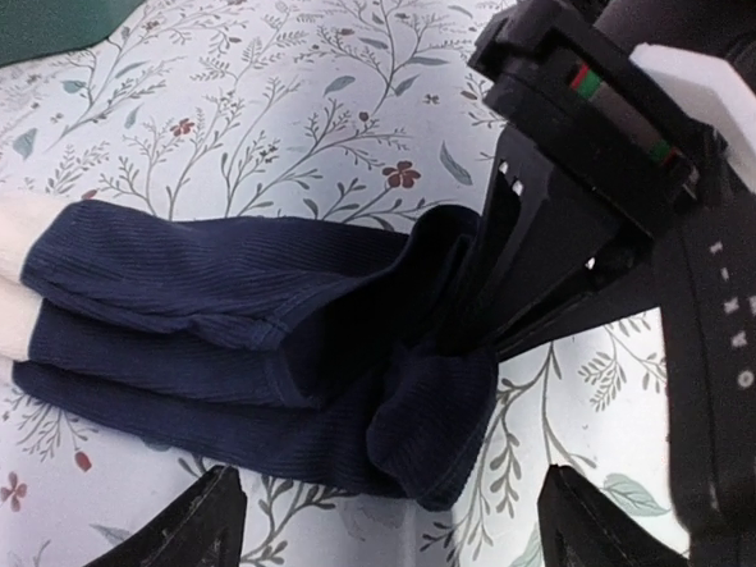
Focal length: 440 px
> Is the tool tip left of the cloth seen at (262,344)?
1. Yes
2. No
2
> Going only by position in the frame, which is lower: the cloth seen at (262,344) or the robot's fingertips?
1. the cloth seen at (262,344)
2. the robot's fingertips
2
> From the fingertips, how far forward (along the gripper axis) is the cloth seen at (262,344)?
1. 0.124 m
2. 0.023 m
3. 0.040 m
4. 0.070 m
3
